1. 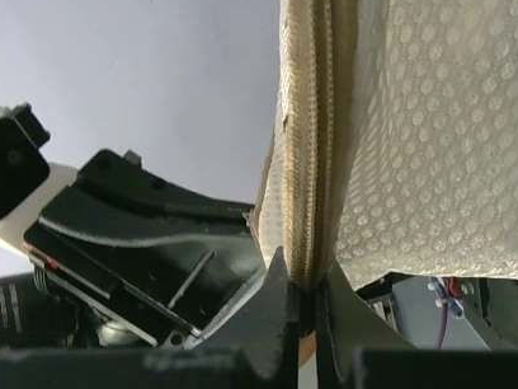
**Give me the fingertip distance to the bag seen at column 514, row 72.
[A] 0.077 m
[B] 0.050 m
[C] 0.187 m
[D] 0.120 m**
A

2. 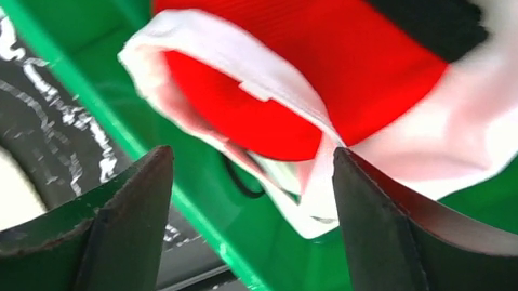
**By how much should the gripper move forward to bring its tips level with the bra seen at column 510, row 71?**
0.021 m

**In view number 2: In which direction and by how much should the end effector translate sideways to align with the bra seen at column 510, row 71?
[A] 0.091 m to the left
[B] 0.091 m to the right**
B

